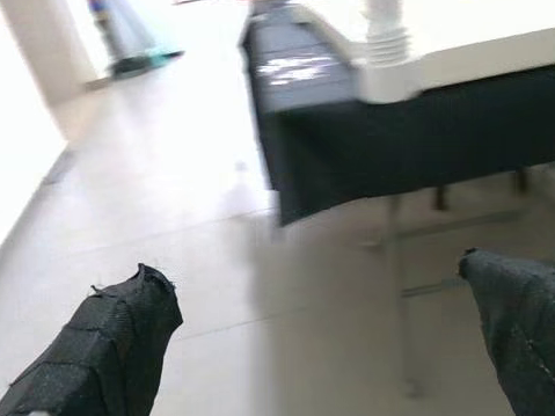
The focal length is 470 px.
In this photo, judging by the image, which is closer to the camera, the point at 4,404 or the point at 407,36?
the point at 4,404

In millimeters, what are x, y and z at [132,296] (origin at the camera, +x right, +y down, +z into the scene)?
(-25, 15, 82)

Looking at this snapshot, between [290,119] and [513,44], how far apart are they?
21.1cm

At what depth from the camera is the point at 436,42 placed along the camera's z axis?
17.37 inches

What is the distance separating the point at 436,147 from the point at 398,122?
46 mm

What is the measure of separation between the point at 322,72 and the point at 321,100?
4.35 inches

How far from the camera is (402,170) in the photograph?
0.462 m

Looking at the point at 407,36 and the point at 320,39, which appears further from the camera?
the point at 320,39

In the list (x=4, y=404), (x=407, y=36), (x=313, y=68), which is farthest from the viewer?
(x=313, y=68)

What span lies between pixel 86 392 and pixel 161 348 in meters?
0.036

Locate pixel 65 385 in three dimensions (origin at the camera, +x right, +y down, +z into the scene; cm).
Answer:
(-2.9, 2.4, 6.4)

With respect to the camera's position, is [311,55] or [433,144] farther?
[311,55]

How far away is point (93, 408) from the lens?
0.212 ft

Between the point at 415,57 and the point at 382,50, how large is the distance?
0.099 ft

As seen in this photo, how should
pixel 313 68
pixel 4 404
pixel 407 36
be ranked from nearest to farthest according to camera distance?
1. pixel 4 404
2. pixel 407 36
3. pixel 313 68

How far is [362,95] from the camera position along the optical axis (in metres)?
0.457

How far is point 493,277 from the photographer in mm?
88

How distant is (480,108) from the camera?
442 millimetres

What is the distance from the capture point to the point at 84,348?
7.0 cm

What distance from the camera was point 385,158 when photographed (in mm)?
458

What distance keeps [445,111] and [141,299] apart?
41.8cm

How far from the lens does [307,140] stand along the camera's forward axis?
456 millimetres

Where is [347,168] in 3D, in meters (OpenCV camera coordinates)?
(0.068, -0.039, 0.462)
